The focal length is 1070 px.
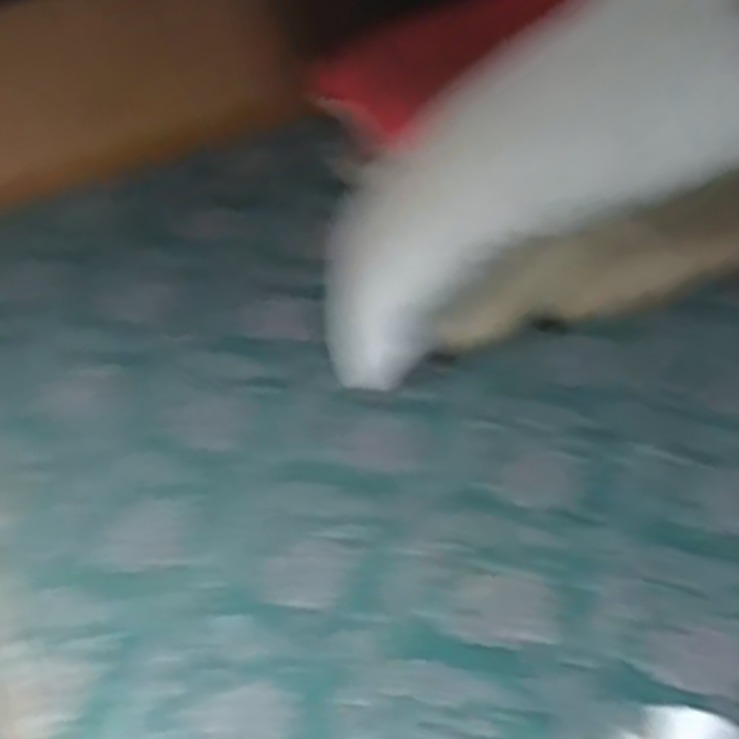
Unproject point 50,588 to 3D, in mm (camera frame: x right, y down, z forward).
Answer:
(-354, 244, 1180)

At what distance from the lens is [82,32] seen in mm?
1856

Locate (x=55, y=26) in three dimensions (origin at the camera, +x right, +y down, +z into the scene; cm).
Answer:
(-51.0, -55.0, 184.4)

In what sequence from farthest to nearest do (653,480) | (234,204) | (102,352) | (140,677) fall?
1. (234,204)
2. (102,352)
3. (653,480)
4. (140,677)

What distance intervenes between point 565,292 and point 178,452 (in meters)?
0.553

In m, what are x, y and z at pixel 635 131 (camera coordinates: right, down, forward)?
(0.318, -0.281, 1.315)

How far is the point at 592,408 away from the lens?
1.372 m

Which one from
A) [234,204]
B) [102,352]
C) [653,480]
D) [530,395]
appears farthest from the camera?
[234,204]

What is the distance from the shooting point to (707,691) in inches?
39.87

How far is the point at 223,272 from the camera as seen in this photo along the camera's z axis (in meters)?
1.629

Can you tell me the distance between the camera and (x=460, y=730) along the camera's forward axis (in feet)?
3.248

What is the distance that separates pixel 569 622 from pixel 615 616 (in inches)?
1.88

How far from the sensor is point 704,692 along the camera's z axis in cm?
101.1

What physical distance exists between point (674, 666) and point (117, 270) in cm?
104.3

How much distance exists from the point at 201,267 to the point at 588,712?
3.073ft

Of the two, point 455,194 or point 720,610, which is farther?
point 455,194

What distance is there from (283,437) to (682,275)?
1.910 ft

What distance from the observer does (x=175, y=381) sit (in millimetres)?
1478

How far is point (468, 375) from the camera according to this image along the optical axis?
146.4 centimetres

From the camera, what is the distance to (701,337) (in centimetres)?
144.8

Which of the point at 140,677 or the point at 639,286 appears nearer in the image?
the point at 140,677

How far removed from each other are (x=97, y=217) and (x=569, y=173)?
2.680 feet

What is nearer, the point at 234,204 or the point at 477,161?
the point at 477,161
